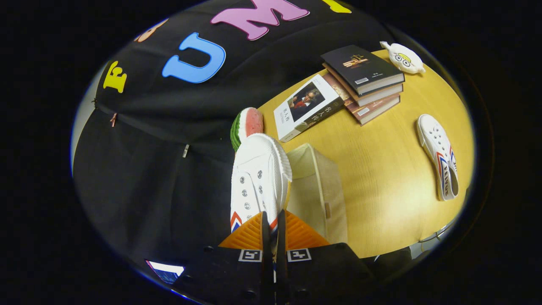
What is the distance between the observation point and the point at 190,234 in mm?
679

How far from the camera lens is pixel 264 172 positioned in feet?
0.463

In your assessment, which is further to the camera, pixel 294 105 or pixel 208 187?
pixel 208 187

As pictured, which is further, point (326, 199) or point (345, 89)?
point (345, 89)

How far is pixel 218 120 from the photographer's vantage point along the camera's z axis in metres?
0.868

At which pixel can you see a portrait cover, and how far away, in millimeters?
(305, 106), 432 millimeters

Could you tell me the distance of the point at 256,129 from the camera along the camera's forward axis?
0.566 metres

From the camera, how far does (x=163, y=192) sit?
0.691 metres

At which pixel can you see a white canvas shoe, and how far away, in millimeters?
[258,178], 144 millimeters

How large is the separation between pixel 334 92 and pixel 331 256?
1.398ft

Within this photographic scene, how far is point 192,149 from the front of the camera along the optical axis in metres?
0.977

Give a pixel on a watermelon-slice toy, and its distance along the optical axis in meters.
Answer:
[246, 125], 0.552 meters

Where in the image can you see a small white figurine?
(402, 57)

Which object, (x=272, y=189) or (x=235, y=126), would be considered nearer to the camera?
(x=272, y=189)

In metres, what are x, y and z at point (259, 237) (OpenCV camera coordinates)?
(-0.011, 0.070, 0.089)

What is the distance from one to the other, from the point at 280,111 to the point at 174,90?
0.668m

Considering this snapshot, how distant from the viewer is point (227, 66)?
533mm

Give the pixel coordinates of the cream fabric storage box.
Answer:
[317,190]

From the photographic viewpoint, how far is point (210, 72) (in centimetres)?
54.1

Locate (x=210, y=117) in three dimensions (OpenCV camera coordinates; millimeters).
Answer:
(-429, -312, 827)

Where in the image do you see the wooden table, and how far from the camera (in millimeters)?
(381, 186), 260 millimeters

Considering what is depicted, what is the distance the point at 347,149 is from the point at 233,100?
70.7 cm

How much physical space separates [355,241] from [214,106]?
0.992m
